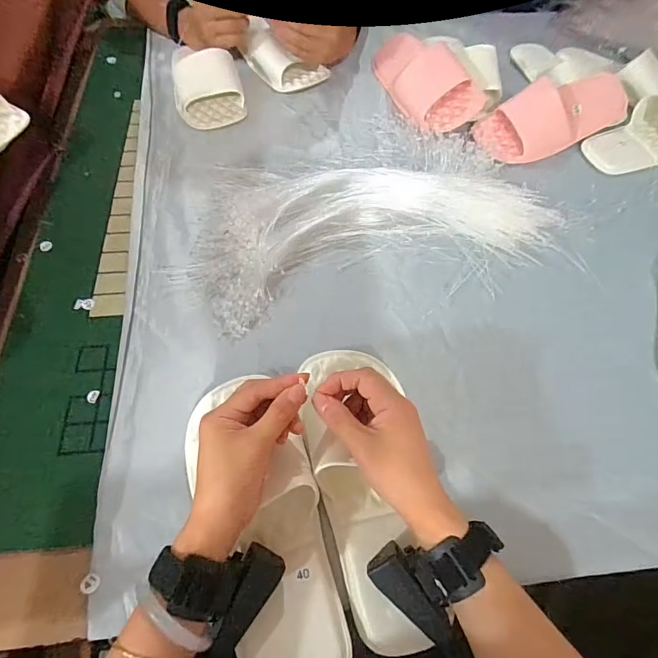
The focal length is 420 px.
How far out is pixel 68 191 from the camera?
1.810 feet

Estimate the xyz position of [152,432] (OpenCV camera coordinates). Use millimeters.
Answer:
(-172, 100, 411)

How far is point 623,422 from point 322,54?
637mm

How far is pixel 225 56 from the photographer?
25.52 inches

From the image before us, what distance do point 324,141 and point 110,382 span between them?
0.44 m

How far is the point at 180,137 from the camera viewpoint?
620 millimetres

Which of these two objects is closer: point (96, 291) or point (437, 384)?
point (437, 384)

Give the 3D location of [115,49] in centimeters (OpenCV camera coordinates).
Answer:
(-37.4, -49.1, 74.2)

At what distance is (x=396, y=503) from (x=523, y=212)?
1.377 ft

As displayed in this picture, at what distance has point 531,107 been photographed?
60.8 cm

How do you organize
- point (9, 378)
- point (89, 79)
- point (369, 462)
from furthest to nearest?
point (89, 79)
point (9, 378)
point (369, 462)

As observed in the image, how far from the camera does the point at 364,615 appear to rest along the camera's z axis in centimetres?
34.1

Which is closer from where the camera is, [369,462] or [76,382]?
[369,462]

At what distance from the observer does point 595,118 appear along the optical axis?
2.119 feet

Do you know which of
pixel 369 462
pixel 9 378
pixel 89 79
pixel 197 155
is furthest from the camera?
pixel 89 79

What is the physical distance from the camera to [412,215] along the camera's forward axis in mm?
552

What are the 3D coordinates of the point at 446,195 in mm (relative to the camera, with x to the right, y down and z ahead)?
(156, -176, 559)

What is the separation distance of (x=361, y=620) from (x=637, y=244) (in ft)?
1.81

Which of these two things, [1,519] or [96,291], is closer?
[1,519]

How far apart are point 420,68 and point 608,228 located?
35.0cm

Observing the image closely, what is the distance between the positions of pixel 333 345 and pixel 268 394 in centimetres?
15.4

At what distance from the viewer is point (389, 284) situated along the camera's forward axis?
0.51m

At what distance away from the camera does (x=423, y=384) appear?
44.5 centimetres
